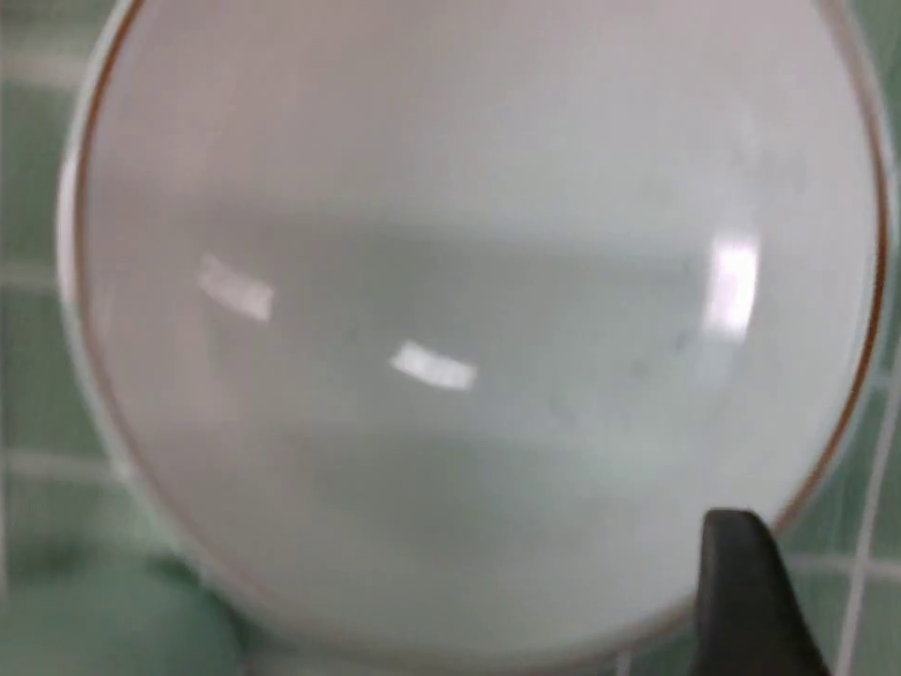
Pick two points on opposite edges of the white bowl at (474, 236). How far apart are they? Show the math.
True span ≈ 16.3 cm
Opposite edges: (71, 336), (876, 336)
Span in pixels = 876 - 71 = 805 px
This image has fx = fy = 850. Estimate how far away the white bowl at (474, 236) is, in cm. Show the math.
Distance from the camera = focal length * true span / span in pixels = 850 * 16.3 / 805 = 17.2 cm
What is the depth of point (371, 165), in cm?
16.7
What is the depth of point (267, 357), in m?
0.176
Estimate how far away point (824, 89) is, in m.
0.159
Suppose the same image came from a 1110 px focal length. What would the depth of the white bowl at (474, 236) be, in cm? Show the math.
Distance from the camera = focal length * true span / span in pixels = 1110 * 16.3 / 805 = 22.5 cm
